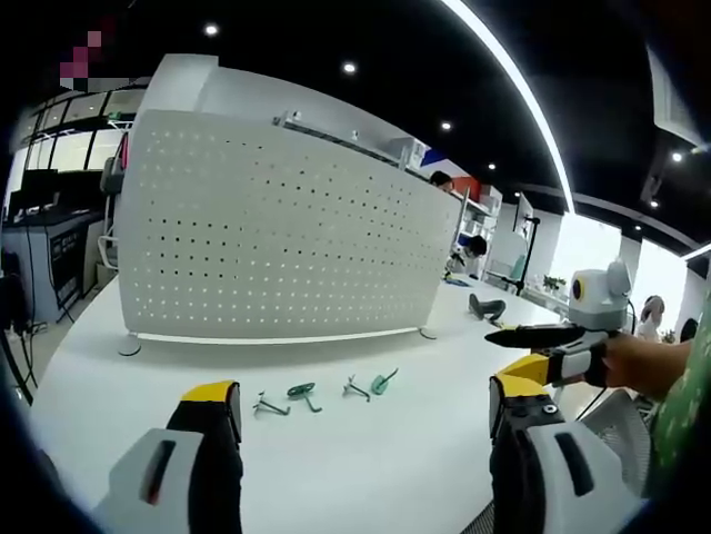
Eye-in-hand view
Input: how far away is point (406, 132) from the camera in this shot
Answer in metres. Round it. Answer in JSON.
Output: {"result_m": 3.23}
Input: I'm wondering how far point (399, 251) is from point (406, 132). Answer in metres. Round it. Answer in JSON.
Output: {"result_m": 3.55}
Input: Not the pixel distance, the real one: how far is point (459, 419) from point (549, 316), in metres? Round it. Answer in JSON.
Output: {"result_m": 1.42}
